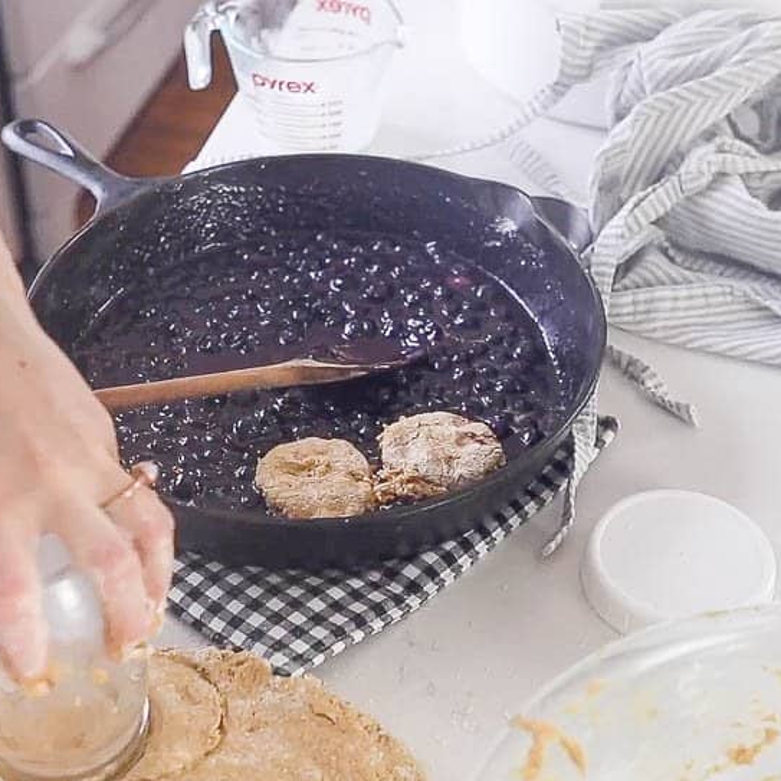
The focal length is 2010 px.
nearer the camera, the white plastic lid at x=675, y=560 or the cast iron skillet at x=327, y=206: white plastic lid
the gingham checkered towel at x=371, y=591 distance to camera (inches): 36.1
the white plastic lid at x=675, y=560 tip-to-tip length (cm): 8.8
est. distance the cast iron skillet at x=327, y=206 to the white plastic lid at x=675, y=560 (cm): 28.5
